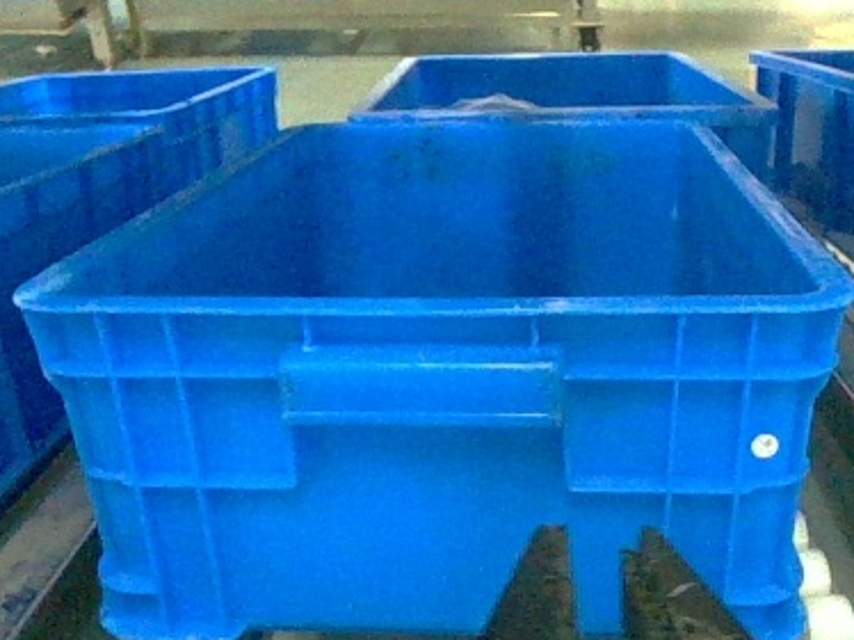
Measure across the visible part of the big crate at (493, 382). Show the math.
Actual size ≈ 29.6 cm
Opposite edges: (52, 376), (821, 387)
Size in pixels = √((821 − 52)² + (387 − 376)²) = 769 px
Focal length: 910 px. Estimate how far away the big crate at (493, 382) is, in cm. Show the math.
Distance from the camera = focal length × actual size ÷ size in pixels = 910 × 29.6 ÷ 769 = 35.0 cm
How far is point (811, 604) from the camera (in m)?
0.422
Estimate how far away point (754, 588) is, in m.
0.381
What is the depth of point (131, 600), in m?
0.400
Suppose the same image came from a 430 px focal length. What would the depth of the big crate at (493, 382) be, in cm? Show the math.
Distance from the camera = focal length × actual size ÷ size in pixels = 430 × 29.6 ÷ 769 = 16.6 cm
